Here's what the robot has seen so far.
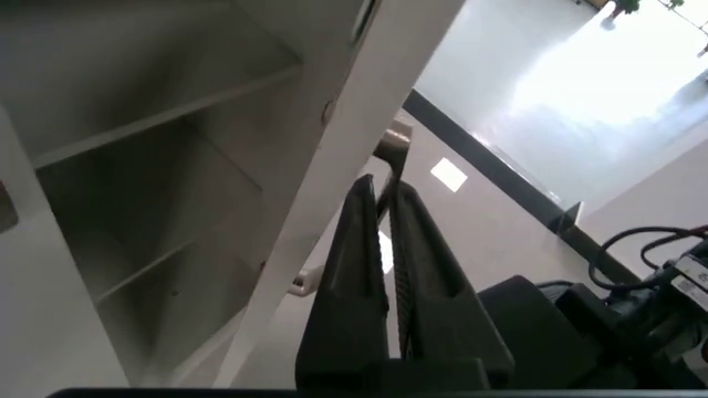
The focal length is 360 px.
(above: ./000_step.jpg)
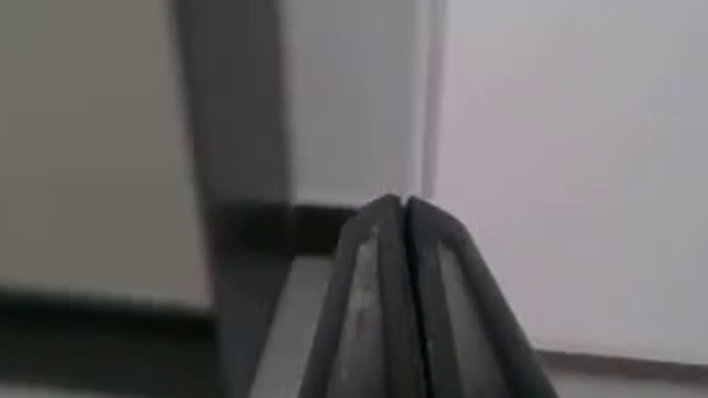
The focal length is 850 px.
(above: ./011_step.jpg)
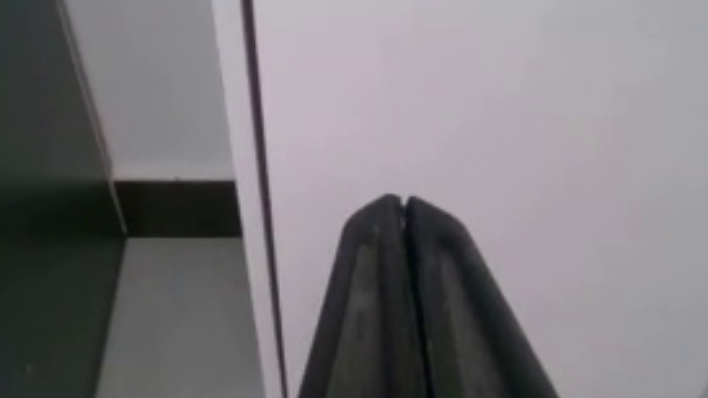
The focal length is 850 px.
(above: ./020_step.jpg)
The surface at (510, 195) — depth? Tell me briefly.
About 41.0 cm.
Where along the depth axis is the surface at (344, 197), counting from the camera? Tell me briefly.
Its depth is about 41.3 cm.
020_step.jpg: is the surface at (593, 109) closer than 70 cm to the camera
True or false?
True
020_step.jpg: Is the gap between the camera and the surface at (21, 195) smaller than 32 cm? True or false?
False
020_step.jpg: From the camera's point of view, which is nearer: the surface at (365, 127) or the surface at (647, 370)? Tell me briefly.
The surface at (365, 127) is the nearer one.
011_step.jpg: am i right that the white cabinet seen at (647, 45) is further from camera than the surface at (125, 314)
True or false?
False
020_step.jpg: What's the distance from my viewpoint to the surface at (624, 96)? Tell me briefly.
Looks like 36.5 cm.
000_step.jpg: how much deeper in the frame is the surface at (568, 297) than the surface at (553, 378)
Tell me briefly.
That's about 5.8 cm.
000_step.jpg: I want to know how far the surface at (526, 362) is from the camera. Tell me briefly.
The depth is 25.2 cm.
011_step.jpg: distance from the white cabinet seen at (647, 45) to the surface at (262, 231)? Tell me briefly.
I get 46.2 cm.
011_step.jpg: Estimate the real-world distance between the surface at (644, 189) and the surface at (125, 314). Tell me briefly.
My estimate is 55.3 cm.
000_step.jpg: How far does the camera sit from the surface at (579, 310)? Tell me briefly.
Its depth is about 29.4 cm.
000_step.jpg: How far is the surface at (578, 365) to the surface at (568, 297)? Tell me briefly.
Close to 6.7 cm.
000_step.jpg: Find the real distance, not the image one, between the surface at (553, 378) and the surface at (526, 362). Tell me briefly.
It's about 2.0 cm.
